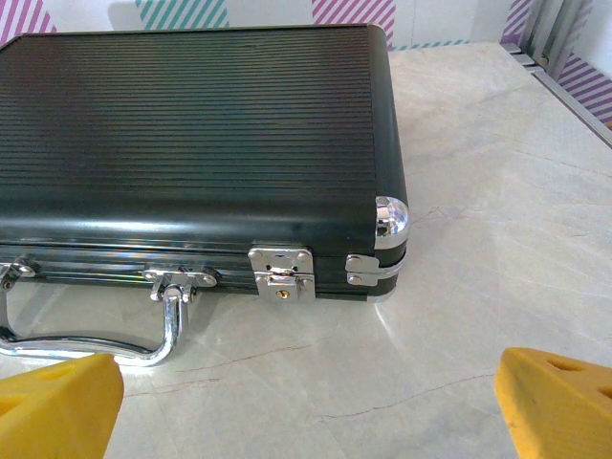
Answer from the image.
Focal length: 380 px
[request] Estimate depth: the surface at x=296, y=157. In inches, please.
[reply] 6.8
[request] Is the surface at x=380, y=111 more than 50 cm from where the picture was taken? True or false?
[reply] false
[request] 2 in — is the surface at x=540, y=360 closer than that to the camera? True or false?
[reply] false
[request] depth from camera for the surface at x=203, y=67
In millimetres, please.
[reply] 241
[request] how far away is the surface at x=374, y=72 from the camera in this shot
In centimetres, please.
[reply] 22.4
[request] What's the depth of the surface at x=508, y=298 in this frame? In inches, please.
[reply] 7.5
